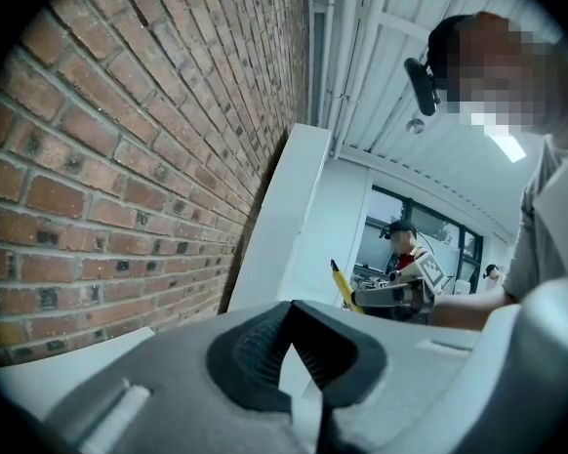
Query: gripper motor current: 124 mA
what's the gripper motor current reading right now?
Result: it's 124 mA
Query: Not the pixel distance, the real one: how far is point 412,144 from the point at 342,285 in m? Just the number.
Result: 2.5
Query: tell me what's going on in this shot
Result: it's a tilted wide-angle view of an indoor room past a gripper with black jaws, with a wall on the left, a person leaning in on the right and more people in the background.
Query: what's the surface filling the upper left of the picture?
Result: that's a wall of reddish-brown bricks.
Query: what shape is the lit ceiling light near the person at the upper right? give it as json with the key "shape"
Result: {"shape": "rectangular"}
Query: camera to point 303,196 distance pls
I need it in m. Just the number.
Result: 0.8
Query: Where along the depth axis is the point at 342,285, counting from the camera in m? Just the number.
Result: 0.2
